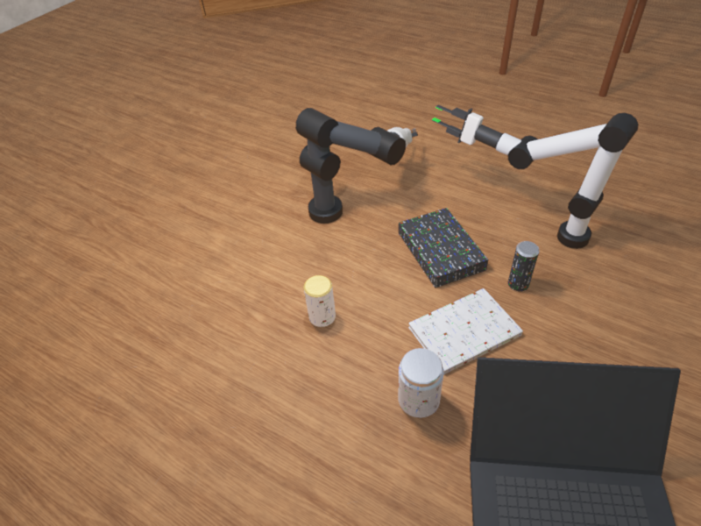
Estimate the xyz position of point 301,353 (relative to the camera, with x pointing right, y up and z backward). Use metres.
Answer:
(-0.114, -0.213, -1.241)

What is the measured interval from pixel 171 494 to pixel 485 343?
73.4 cm

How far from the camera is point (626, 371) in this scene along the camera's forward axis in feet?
3.130

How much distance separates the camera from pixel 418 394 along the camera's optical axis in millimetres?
1042

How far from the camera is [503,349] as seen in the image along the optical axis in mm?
1220

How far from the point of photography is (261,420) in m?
1.131

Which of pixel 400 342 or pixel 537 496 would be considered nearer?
pixel 537 496

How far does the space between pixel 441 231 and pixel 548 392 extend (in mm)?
574

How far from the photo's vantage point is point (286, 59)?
2270mm

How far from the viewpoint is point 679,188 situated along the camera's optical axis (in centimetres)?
156.6

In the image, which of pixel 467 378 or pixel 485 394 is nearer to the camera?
pixel 485 394

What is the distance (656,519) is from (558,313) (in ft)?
1.564

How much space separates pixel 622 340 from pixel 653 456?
30.0cm

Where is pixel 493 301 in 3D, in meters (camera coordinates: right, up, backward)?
(0.351, -0.093, -1.295)

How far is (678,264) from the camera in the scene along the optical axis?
1.367 meters

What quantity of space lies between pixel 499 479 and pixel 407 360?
0.280m

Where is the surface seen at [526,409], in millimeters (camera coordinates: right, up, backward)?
(330, -276, -994)

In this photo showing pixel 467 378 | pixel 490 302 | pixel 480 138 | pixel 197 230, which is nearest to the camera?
pixel 467 378

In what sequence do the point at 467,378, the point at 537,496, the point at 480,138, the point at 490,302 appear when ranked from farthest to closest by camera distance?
the point at 480,138
the point at 490,302
the point at 467,378
the point at 537,496

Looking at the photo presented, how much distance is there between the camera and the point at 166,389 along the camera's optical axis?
119.5 cm

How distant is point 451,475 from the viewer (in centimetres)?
103.0

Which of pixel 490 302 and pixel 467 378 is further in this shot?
pixel 490 302

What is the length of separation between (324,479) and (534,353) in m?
0.545
